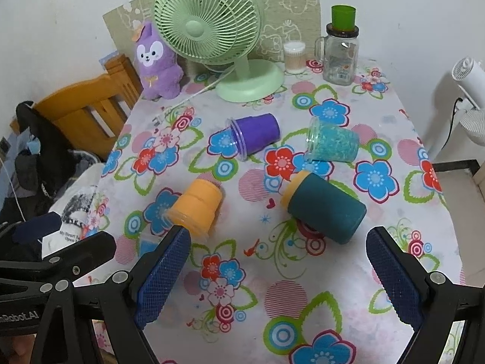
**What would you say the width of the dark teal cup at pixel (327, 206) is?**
6.4 centimetres.

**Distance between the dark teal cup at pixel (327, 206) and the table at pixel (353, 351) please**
20.8 centimetres.

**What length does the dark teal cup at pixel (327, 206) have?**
10.8 centimetres.

